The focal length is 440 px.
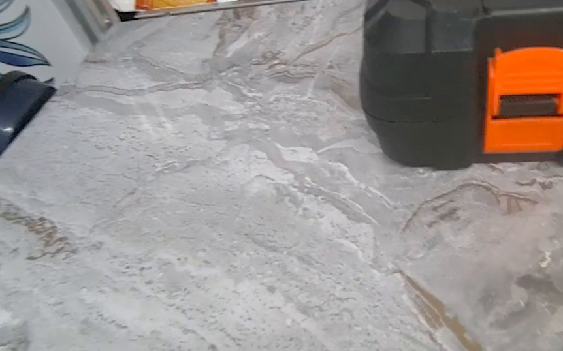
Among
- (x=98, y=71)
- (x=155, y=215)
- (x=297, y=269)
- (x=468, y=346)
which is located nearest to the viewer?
(x=468, y=346)

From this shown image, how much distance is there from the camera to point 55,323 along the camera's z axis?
226 mm

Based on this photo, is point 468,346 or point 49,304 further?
point 49,304

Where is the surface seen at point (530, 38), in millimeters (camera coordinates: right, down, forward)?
(99, -52, 161)

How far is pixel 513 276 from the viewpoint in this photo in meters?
0.166

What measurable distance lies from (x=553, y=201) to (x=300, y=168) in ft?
0.438

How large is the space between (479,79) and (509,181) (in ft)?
0.179

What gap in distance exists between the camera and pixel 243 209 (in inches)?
9.47

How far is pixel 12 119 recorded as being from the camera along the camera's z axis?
0.368 metres

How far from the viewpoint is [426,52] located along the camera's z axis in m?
0.171

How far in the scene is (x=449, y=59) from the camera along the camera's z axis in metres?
0.169

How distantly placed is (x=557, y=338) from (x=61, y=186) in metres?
0.284

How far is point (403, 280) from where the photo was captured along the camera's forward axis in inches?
7.15

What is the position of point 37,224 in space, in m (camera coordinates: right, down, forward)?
(-0.131, 0.027, 0.283)

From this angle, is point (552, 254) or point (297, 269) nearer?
point (552, 254)

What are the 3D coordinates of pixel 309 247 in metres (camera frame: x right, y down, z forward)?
(0.015, 0.032, 0.210)

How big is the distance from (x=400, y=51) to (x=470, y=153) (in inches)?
2.44

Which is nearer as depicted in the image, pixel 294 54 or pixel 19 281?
pixel 19 281

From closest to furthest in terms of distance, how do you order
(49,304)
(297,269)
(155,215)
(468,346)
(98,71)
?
(468,346)
(297,269)
(49,304)
(155,215)
(98,71)

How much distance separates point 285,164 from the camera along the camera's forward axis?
0.840 feet

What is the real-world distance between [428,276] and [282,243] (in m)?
0.073

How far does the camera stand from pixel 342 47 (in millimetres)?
328

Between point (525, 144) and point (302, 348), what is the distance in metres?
0.131
